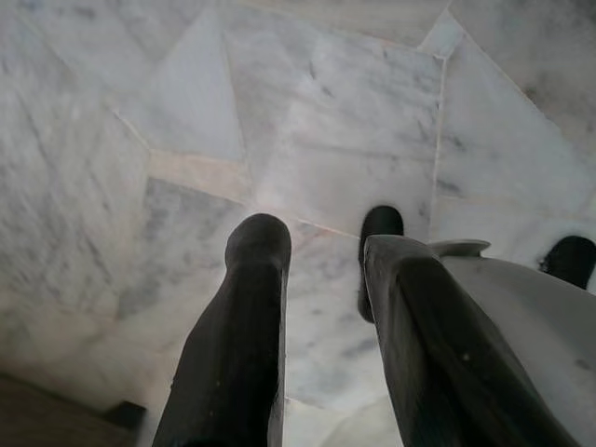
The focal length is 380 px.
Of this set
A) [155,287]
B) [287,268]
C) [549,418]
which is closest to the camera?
[549,418]

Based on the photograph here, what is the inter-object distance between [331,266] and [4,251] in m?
0.604

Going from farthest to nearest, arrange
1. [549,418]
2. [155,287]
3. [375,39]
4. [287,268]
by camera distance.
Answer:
[155,287]
[375,39]
[287,268]
[549,418]

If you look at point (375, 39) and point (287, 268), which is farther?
point (375, 39)

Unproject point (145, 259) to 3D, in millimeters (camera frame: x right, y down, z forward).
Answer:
(-270, 64, 658)

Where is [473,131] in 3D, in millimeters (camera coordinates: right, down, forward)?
(269, -141, 583)

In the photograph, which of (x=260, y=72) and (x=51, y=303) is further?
(x=51, y=303)

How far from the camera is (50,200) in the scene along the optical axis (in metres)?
0.671

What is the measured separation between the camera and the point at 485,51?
0.569 metres

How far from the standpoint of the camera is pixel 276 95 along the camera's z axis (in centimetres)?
60.6

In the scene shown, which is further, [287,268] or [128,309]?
[128,309]

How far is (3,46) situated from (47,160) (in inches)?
8.26

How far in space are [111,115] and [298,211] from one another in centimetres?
36.0

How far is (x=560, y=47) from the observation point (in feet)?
1.831

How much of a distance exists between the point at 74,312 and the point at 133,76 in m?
0.437

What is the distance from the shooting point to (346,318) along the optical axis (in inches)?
24.77

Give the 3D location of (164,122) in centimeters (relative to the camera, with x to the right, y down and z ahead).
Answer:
(-22.8, -16.8, 63.0)

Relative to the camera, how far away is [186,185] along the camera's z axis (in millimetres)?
636

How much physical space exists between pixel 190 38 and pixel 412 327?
0.662 meters

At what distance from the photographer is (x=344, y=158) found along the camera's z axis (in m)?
0.607

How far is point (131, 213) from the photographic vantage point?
653mm

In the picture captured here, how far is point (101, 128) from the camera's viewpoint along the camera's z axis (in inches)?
25.44

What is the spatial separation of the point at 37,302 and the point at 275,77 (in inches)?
23.51
